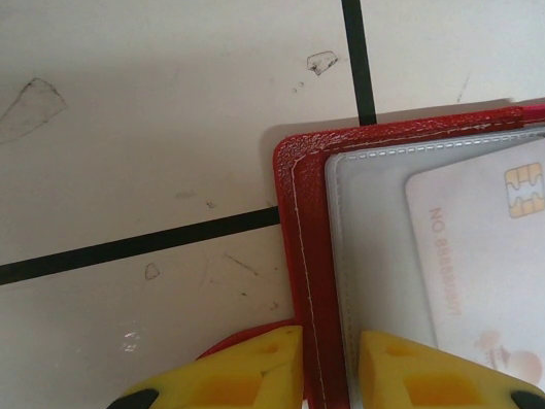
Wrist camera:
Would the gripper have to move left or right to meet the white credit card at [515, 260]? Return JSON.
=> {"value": "right"}
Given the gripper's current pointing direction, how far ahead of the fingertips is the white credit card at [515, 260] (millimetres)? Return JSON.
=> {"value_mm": 9}
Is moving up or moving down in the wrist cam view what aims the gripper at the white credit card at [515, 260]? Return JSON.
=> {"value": "up"}
